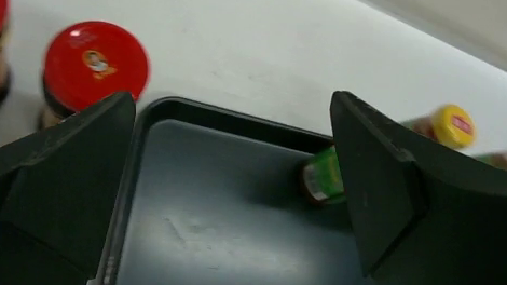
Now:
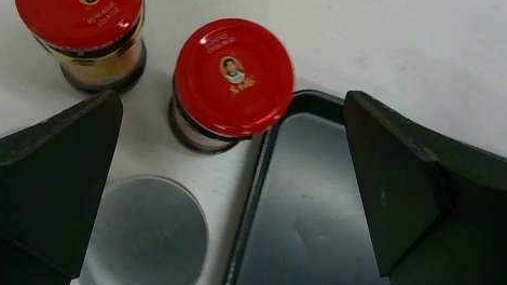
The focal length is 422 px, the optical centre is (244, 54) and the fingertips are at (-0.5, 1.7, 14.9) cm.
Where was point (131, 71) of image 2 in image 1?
out of view
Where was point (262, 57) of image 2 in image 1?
[121, 51]
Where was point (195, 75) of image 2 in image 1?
[62, 66]
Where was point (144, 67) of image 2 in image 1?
[8, 89]
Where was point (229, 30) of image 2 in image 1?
[90, 30]
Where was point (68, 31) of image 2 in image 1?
out of view
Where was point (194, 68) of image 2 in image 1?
[61, 61]
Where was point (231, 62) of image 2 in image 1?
[94, 54]
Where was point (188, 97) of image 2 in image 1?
[57, 86]
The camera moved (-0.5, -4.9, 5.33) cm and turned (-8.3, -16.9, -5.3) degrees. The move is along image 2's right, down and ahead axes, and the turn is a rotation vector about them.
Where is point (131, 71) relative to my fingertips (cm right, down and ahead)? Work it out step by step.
Same point in image 1: out of view, so can't triangulate
Depth by eye ≈ 31.0 cm
Right of the camera = (x - centre x) · depth / focal length = (131 - 244) · 31.0 / 422 = -8.3 cm
Down from the camera = (y - centre y) · depth / focal length = (71 - 54) · 31.0 / 422 = 1.2 cm
From the fingertips = (right, down, depth) - fingertips = (-8.3, 1.2, 31.0) - (-0.5, 1.7, 14.9) = (-7.8, -0.5, 16.1) cm
Between the fingers? no
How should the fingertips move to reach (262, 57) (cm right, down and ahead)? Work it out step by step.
Same point in image 1: (121, 51)
Lens distortion: small
Corrected for the turn = (121, 51) rotated by (8.3, 16.9, 5.3) degrees = (252, -15)
Disparity in y = -15 - 57 = -72 px
Pixels from centre = -15 - 54 = -69 px
Depth = (focal length · move down - pixels from centre · move ahead) / disparity = (422 · (-4.9) - (-69) · 5.33) / (-72) = (-2067.8 - (-367.77)) / (-72) = -1700.03 / (-72) = 23.6 cm
Right of the camera = (x - centre x) · depth / focal length = (262 - 244) · 23.6 / 422 = 1.0 cm
Down from the camera = (y - centre y) · depth / focal length = (57 - 54) · 23.6 / 422 = 0.2 cm
From the fingertips = (right, down, depth) - fingertips = (1.0, 0.2, 23.6) - (-0.5, 1.7, 14.9) = (1.5, -1.5, 8.7) cm
Between the fingers? no
